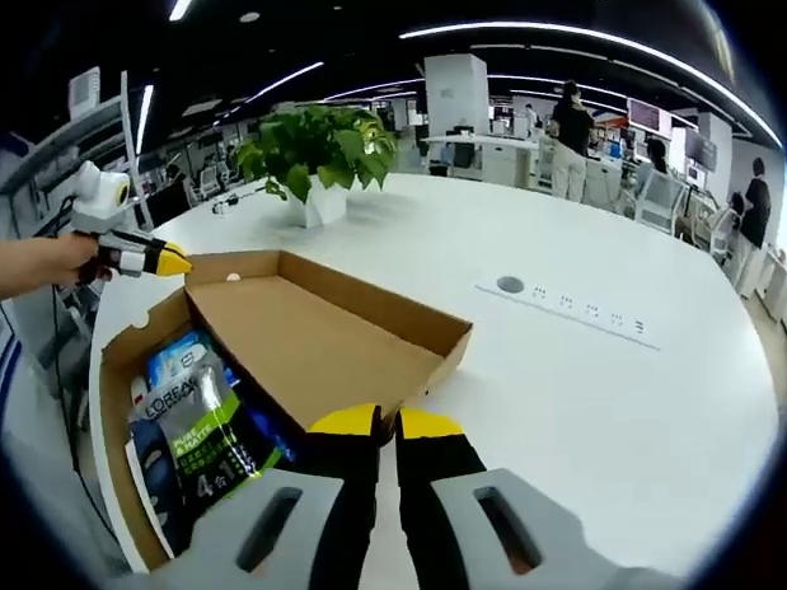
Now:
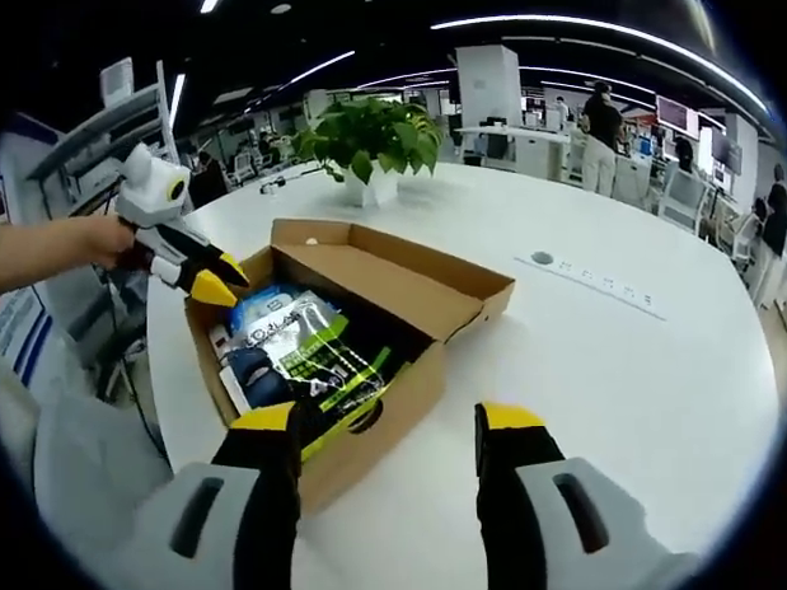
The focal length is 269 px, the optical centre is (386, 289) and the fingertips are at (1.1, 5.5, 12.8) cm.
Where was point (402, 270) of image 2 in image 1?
[338, 311]
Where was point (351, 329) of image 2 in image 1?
[241, 415]
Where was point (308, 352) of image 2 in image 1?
[198, 437]
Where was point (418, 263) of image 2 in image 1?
[357, 304]
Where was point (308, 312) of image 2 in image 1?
[206, 380]
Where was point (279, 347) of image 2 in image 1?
[173, 426]
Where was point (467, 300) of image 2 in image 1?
[414, 354]
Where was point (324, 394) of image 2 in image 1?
[210, 497]
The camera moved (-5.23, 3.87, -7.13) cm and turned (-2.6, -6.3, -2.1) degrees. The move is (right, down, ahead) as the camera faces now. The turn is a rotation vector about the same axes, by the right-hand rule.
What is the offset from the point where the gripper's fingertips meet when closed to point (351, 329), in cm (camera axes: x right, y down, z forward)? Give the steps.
In image 1: (241, 415)
Lens distortion: too large to triangulate
Depth ≈ 23.6 cm
Right of the camera = (x - centre x) · depth / focal length = (351 - 386) · 23.6 / 269 = -3.1 cm
Down from the camera = (y - centre y) · depth / focal length = (329 - 289) · 23.6 / 269 = 3.5 cm
From the fingertips = (right, down, depth) - fingertips = (-3.1, 3.5, 23.6) - (1.1, 5.5, 12.8) = (-4.2, -2.0, 10.8) cm
Is that point where the fingertips would close? no
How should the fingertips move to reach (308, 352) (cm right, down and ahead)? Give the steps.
In image 1: (198, 437)
Lens distortion: too large to triangulate
Depth ≈ 22.3 cm
Right of the camera ≈ -6.9 cm
Down from the camera ≈ 5.5 cm
From the fingertips = (right, down, depth) - fingertips = (-6.9, 5.5, 22.3) - (1.1, 5.5, 12.8) = (-8.0, 0.0, 9.5) cm
Is that point where the fingertips would close? no
